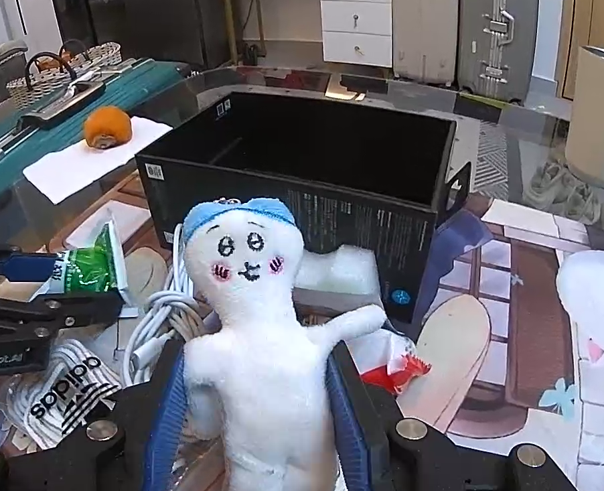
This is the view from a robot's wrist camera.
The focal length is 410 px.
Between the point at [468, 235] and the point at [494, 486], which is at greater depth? point at [468, 235]
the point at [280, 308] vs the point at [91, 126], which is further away point at [91, 126]
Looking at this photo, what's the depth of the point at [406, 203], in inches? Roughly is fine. 7
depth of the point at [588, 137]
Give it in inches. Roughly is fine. 13
